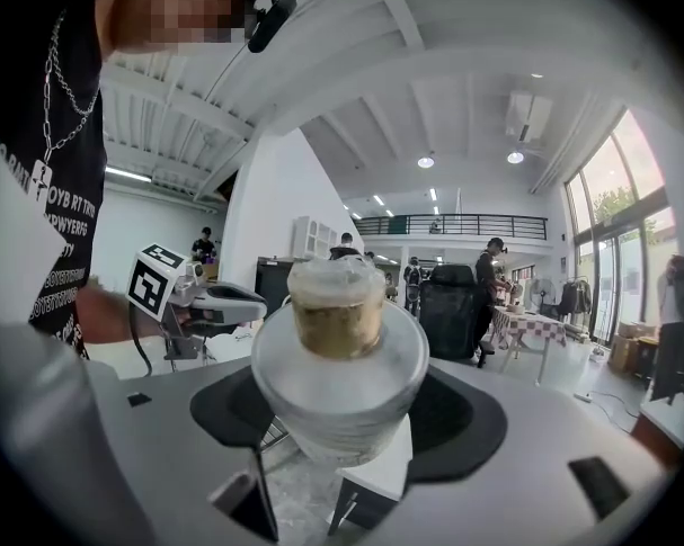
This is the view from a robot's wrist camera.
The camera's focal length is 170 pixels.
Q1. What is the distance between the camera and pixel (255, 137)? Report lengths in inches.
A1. 55.5 inches

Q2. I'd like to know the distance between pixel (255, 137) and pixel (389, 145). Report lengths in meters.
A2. 6.051 meters

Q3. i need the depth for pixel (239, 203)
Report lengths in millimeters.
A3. 1334 millimeters

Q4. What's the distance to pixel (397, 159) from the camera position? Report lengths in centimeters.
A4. 618.1 centimeters

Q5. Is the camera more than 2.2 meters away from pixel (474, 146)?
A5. Yes

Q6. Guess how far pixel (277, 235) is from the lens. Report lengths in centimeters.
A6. 268.7 centimeters

